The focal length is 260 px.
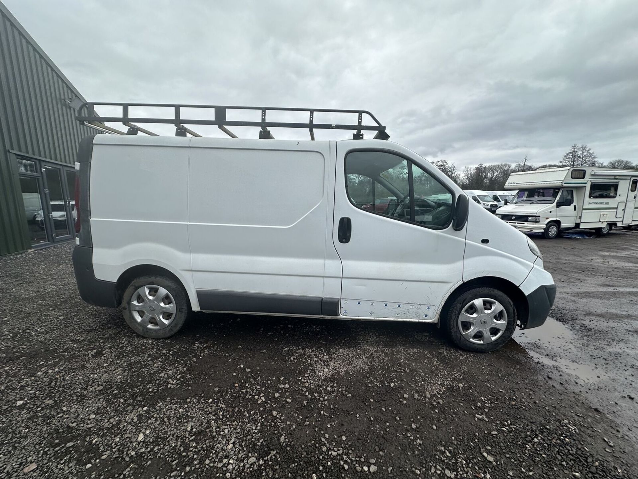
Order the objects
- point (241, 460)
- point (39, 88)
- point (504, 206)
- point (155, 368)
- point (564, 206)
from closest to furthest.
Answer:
1. point (241, 460)
2. point (155, 368)
3. point (39, 88)
4. point (564, 206)
5. point (504, 206)

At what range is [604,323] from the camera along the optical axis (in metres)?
3.70

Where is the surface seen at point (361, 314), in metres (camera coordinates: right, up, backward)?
(0.46, -0.82, -2.83)

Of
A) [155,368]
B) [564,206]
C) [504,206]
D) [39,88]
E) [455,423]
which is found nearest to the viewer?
[455,423]

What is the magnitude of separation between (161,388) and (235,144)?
236cm

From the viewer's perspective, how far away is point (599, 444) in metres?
1.86

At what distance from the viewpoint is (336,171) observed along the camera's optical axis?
2658 millimetres

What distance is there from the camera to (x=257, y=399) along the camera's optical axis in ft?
7.11

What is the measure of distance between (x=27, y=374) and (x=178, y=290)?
139cm

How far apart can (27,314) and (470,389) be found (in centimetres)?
549

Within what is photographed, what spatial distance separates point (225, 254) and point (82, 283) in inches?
68.4

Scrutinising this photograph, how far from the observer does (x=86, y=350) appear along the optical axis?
9.14 ft

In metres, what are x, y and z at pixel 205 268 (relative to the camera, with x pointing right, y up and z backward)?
(-1.22, -0.32, -2.82)

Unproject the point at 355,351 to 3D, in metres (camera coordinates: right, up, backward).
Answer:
(0.40, -1.22, -2.85)

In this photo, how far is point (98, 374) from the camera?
2418 millimetres

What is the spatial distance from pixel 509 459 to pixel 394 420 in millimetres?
745

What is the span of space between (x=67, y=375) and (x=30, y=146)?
30.3 feet

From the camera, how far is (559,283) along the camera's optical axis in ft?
17.6

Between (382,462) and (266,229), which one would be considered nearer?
(382,462)

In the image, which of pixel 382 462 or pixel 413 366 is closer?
pixel 382 462

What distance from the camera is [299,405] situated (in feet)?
6.96

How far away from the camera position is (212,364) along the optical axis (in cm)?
259

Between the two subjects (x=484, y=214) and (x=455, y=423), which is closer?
(x=455, y=423)
